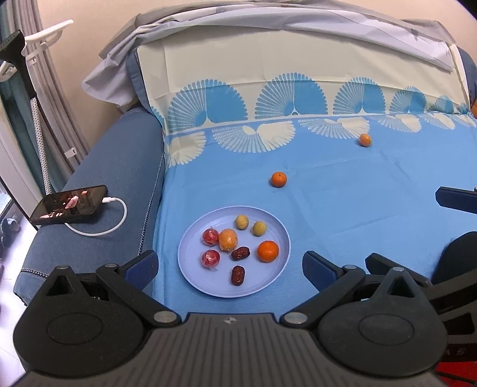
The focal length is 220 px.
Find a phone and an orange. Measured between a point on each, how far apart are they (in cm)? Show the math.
Phone: pixel (75, 206), depth ≈ 30.1 cm
Orange: pixel (267, 251), depth ≈ 36.6 cm
Gap across the image ≈ 32.9 cm
Depth gap = 36.6 − 30.1 = 6.5 cm
Total distance = √(gap across the image² + depth gap²) = √(32.9² + 6.5²) = 33.5 cm
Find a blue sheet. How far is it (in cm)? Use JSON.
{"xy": [350, 202], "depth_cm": 44.8}
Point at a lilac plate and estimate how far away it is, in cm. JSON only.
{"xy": [214, 282], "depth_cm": 35.7}
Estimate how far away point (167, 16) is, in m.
0.54
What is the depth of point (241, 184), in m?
0.56
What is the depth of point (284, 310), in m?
0.31
